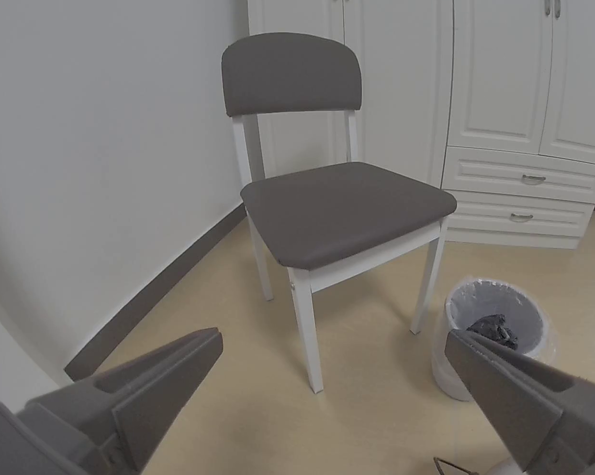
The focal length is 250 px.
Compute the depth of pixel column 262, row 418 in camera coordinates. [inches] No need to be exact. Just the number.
21
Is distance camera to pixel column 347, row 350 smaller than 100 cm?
Yes.
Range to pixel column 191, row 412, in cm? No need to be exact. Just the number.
55
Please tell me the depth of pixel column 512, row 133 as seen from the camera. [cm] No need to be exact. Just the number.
67
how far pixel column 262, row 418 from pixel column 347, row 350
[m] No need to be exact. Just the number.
0.29
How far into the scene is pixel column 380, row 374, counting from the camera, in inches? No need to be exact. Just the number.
23
